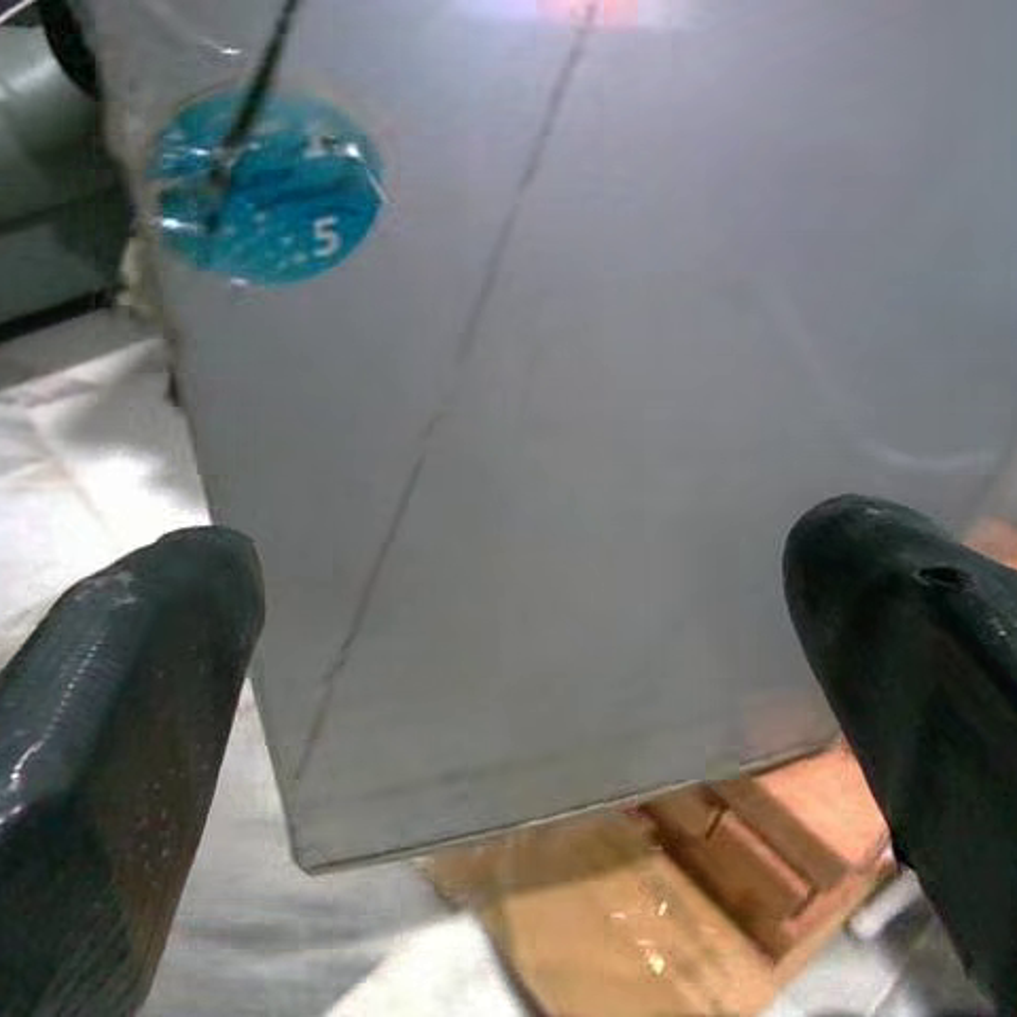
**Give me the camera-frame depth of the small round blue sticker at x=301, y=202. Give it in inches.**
approximately 11.0 inches

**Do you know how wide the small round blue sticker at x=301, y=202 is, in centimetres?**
approximately 7.1 centimetres

